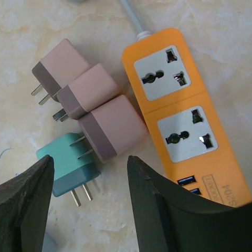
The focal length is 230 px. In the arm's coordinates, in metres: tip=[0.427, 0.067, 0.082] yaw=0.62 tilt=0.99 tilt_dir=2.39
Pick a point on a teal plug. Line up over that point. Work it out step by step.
Teal plug: pixel (71, 165)
Spot straight below the gripper: (103, 157)
Offset right in the picture ≈ -0.030 m
Offset up in the picture ≈ -0.007 m
Picture right, in the arm's axes = (cos(yaw), sin(yaw)) = (cos(0.62), sin(0.62)) = (0.814, 0.581)
Picture up, in the arm's axes = (-sin(yaw), cos(yaw)) = (-0.581, 0.814)
Move = offset right × picture right + offset up × picture up = -0.030 × (0.814, 0.581) + (-0.007) × (-0.581, 0.814) = (-0.020, -0.023) m
Goal = tip + move = (0.427, 0.067) + (-0.020, -0.023) = (0.407, 0.044) m
Length of the move = √((-0.020)² + (-0.023)²) = 0.030 m
Already lined up (within 0.02 m)? 0.030 ≥ 0.02, so no
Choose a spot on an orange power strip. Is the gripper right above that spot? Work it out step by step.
Orange power strip: pixel (185, 121)
Spot straight below the gripper: (103, 157)
Offset right in the picture ≈ 0.061 m
Offset up in the picture ≈ 0.027 m
Picture right, in the arm's axes = (cos(yaw), sin(yaw)) = (cos(0.62), sin(0.62)) = (0.814, 0.581)
Picture up, in the arm's axes = (-sin(yaw), cos(yaw)) = (-0.581, 0.814)
Move = offset right × picture right + offset up × picture up = 0.061 × (0.814, 0.581) + 0.027 × (-0.581, 0.814) = (0.034, 0.057) m
Goal = tip + move = (0.427, 0.067) + (0.034, 0.057) = (0.461, 0.124) m
Length of the move = √(0.034² + 0.057²) = 0.066 m
Lined up (within 0.02 m)? 0.066 ≥ 0.02, so no
